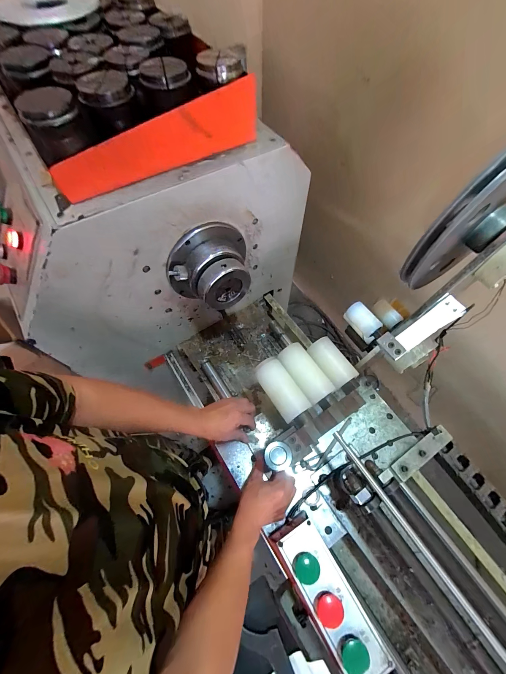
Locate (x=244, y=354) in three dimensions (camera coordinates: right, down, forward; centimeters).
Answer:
(-2.0, 5.8, 76.0)

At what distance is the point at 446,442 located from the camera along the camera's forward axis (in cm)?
54.3

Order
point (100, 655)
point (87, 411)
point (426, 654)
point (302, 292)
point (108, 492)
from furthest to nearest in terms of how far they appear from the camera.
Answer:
1. point (302, 292)
2. point (426, 654)
3. point (87, 411)
4. point (108, 492)
5. point (100, 655)

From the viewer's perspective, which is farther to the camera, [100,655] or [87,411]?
[87,411]

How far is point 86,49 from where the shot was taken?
1.463 ft

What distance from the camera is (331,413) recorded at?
46.6cm

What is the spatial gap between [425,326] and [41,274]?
617mm

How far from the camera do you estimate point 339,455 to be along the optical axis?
1.758ft

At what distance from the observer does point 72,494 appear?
223 mm

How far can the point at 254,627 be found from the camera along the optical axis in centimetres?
40.8

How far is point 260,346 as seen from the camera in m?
0.77

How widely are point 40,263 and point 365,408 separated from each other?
2.248 ft

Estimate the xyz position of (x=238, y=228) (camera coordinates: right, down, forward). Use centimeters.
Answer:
(-2.6, -22.7, 58.0)

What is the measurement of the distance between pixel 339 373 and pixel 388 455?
0.806 feet

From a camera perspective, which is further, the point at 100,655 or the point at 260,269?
the point at 260,269

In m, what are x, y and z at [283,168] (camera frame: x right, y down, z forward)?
(0.062, -0.311, 0.513)

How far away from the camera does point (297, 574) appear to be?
1.213 feet

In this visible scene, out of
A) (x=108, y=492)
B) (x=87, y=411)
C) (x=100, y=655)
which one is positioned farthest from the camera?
(x=87, y=411)

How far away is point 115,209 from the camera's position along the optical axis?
0.43m

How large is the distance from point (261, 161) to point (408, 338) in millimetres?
404

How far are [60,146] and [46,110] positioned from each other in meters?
0.04

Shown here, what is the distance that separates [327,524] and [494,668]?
0.27m

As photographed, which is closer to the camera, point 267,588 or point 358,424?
point 267,588
